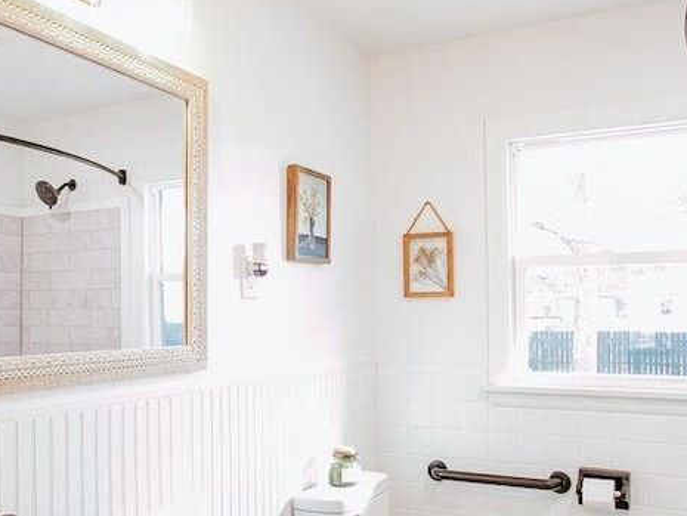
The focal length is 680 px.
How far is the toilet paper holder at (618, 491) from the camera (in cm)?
241.6
